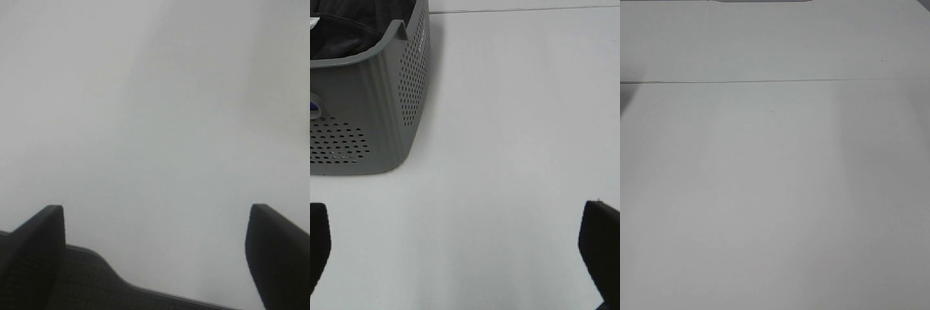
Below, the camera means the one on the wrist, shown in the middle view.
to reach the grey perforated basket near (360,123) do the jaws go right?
no

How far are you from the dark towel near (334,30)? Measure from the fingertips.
401 millimeters

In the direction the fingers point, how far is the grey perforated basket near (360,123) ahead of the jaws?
225 millimeters

